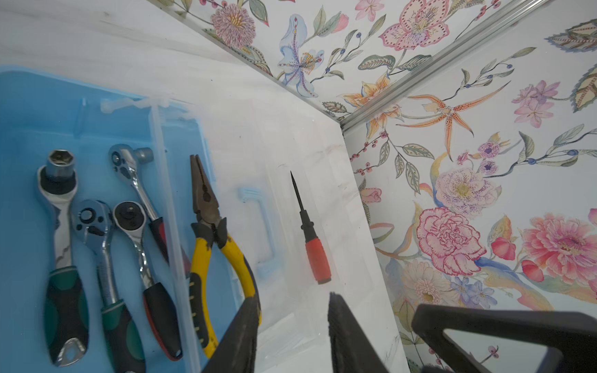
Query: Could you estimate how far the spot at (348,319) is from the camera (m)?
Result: Roughly 0.079 metres.
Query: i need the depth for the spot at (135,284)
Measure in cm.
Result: Roughly 22.3 centimetres.
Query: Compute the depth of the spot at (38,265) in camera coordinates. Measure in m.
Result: Roughly 0.184 metres.
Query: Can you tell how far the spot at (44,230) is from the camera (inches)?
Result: Roughly 7.6 inches.
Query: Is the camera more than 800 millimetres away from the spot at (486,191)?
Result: Nope.
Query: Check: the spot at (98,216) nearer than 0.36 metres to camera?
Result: Yep.
